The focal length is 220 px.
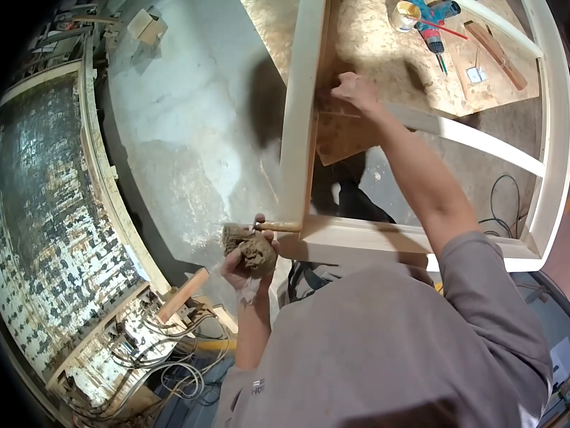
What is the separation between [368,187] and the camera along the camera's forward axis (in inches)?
49.82

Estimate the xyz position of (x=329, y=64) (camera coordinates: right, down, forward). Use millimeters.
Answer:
(89, -343, 410)

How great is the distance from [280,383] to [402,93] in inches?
24.41

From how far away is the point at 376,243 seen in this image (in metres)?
0.428

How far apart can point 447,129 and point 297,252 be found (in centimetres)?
44.9

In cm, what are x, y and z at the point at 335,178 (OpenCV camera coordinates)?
(30.2, -21.8, 130.2)

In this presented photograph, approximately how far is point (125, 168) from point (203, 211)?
38.76 inches

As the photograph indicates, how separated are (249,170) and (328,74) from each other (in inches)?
40.60

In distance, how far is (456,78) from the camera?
14.39 inches

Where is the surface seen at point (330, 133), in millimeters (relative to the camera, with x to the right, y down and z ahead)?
(102, -187, 480)

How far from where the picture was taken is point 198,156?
145.4cm

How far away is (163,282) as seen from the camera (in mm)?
1415

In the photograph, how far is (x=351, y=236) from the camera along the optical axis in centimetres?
45.4

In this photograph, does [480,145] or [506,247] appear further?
[480,145]

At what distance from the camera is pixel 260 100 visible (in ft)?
4.125

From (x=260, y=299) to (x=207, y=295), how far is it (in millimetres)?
1741

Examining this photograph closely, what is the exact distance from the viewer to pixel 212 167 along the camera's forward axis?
1.433m

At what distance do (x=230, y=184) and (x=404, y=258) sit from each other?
1236 mm

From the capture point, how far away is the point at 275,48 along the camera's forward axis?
0.438 meters
